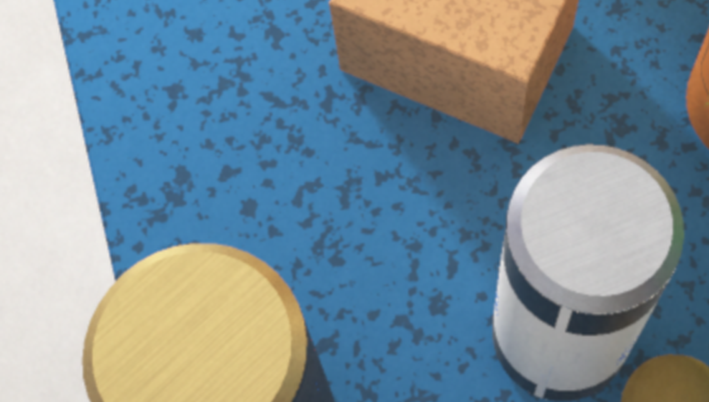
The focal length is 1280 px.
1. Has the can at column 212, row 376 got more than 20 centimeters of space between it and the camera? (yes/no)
yes
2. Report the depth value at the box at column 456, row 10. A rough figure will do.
49 centimeters
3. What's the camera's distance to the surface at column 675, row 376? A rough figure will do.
45 centimeters
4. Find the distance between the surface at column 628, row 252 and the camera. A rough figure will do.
37 centimeters
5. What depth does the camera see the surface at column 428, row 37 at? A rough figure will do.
48 centimeters
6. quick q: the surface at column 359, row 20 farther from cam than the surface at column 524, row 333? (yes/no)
yes
